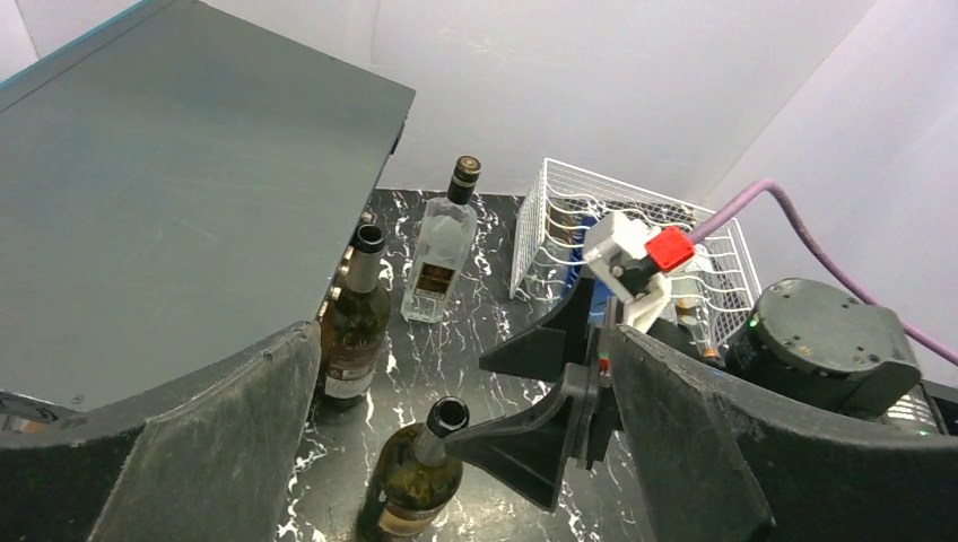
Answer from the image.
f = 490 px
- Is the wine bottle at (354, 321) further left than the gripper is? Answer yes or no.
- Yes
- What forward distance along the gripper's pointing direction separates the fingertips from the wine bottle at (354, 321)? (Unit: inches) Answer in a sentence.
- The along-axis distance from the fingertips to the wine bottle at (354, 321) works out to 7.6 inches.
